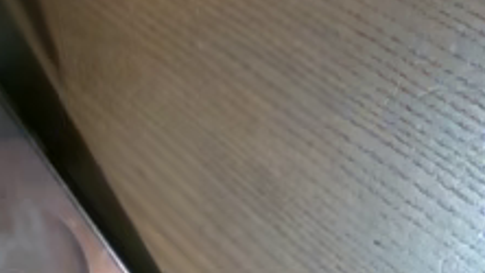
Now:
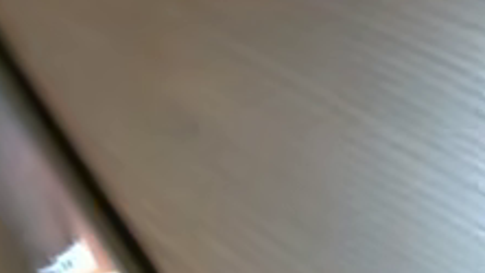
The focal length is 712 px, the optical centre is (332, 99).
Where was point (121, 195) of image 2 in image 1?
[168, 247]
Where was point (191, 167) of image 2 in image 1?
[252, 231]
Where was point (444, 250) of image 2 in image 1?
out of view
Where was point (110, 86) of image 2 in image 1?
[176, 137]
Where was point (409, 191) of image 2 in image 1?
out of view
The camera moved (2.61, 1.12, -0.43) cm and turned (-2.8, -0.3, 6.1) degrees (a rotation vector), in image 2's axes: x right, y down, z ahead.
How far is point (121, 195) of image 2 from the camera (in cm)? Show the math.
Same point in image 1: (168, 247)
Lens distortion: small
Corrected for the turn = (168, 247) rotated by (2.8, 0.3, -6.1) degrees = (188, 227)
Parallax in x = 188 - 121 = 67 px
Pixels from centre = 188 - 332 = -144 px
Depth = (focal length * move right - pixels from centre * move ahead) / parallax = (712 * 2.61 - (-144) * (-0.43)) / 67 = (1858.32 - 61.92) / 67 = 1796.4 / 67 = 26.8 cm
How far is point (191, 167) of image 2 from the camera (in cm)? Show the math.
Same point in image 1: (252, 231)
Lens distortion: small
Corrected for the turn = (252, 231) rotated by (2.8, 0.3, -6.1) degrees = (269, 203)
Parallax in x = 269 - 191 = 78 px
Pixels from centre = 269 - 332 = -63 px
Depth = (focal length * move right - pixels from centre * move ahead) / parallax = (712 * 2.61 - (-63) * (-0.43)) / 78 = (1858.32 - 27.09) / 78 = 1831.23 / 78 = 23.5 cm
